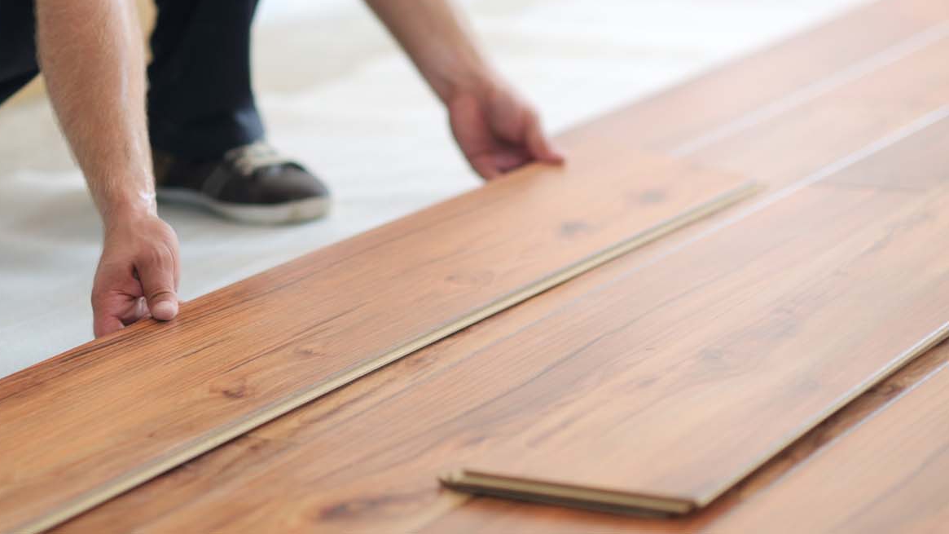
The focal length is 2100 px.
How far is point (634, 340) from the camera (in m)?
2.224
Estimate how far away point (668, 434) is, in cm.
204.5
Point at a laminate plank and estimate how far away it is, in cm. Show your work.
Pixel: (321, 419)
Opposite edges: (57, 531), (731, 214)
Span in pixels = √((731 - 57)² + (531 - 214)²) = 745 px
Real span ≈ 72.0 cm
Depth = focal length × real span / span in pixels = 2100 × 72.0 / 745 = 203.0 cm
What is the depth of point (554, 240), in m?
2.501
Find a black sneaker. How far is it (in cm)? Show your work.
Pixel: (244, 186)
Opposite edges: (156, 174), (328, 196)
Span in pixels = √((328 - 156)² + (196 - 174)²) = 173 px
Real span ≈ 24.0 cm
Depth = focal length × real span / span in pixels = 2100 × 24.0 / 173 = 291.3 cm
